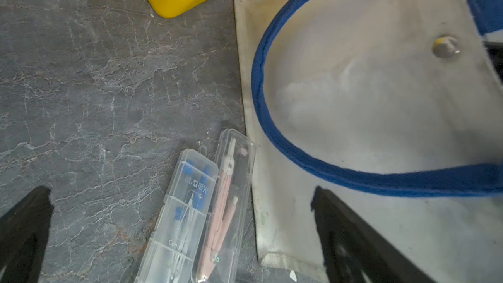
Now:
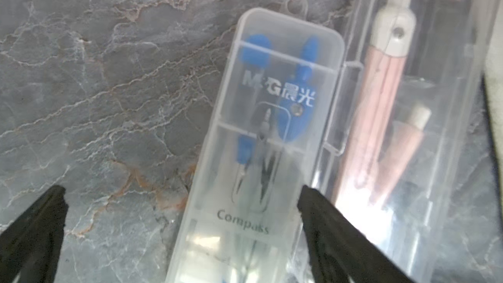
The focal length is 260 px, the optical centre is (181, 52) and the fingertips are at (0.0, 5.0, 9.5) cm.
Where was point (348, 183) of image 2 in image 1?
[212, 230]
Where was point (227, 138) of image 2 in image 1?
[171, 207]
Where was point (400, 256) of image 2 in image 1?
[225, 273]
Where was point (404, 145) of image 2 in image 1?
[230, 212]
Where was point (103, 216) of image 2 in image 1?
[98, 260]
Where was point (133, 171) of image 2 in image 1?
[120, 230]
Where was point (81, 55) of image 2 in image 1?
[102, 158]
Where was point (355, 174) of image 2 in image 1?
[217, 224]
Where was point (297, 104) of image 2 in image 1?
[202, 192]
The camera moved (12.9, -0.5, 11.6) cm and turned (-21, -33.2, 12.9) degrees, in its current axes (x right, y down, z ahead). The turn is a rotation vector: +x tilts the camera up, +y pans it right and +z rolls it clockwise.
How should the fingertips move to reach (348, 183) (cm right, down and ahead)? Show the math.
Same point in image 1: (212, 230)
Lens distortion: small, but non-square pixels can throw off triangulation
Depth ≈ 10.5 cm
Right of the camera ≈ 6.7 cm
Down from the camera ≈ 5.0 cm
From the fingertips = (right, down, depth) - fingertips = (6.7, 5.0, 10.5) - (0.0, 5.0, 9.5) = (6.7, 0.0, 1.0) cm
Between the fingers? no
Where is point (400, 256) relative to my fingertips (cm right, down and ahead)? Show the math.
Same point in image 1: (225, 273)
Lens distortion: small, but non-square pixels can throw off triangulation
Depth ≈ 10.9 cm
Right of the camera ≈ 9.2 cm
Down from the camera ≈ 8.1 cm
From the fingertips = (right, down, depth) - fingertips = (9.2, 8.1, 10.9) - (0.0, 5.0, 9.5) = (9.2, 3.1, 1.4) cm
Between the fingers? no
